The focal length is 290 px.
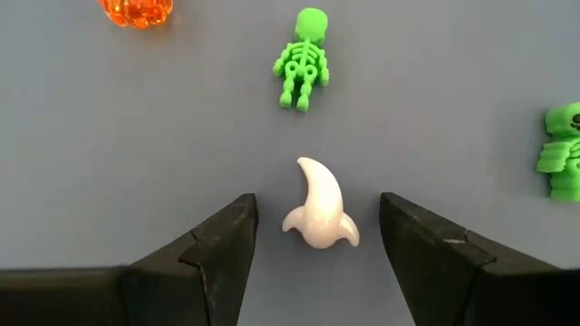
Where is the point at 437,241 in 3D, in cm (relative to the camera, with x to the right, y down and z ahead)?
(3.7, 1.9, 7.1)

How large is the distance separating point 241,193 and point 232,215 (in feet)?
0.079

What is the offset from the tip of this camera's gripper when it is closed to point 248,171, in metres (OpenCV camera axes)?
(-0.024, -0.015, 0.000)

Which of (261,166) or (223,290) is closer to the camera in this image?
(223,290)

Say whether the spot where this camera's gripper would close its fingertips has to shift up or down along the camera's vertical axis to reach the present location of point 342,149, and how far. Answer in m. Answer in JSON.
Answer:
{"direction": "up", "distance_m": 0.023}

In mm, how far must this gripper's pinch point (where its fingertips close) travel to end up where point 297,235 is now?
10

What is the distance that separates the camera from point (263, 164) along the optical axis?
0.110 metres

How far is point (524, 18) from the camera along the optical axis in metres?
0.111

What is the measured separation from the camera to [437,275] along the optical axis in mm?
71

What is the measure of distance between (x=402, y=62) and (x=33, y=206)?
0.149 m

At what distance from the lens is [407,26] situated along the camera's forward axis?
0.111 m

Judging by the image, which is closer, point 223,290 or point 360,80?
point 223,290

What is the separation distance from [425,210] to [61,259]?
0.424 feet

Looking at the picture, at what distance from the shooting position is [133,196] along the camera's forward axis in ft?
0.358

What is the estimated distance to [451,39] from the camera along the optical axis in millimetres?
111

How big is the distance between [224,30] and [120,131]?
55 millimetres

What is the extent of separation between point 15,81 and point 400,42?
14.7 centimetres

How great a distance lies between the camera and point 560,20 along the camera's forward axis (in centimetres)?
11.1

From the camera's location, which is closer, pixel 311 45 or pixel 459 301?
pixel 459 301

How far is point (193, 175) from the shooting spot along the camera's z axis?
0.109 meters

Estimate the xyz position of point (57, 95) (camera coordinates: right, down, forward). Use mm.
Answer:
(-87, -26, 111)

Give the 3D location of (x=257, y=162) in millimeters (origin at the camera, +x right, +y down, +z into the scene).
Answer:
(-11, 0, 110)

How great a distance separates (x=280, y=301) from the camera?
0.108 meters

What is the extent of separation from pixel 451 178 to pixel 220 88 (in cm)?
9.3

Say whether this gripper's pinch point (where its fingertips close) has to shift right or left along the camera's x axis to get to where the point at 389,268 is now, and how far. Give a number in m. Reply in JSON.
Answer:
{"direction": "right", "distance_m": 0.028}
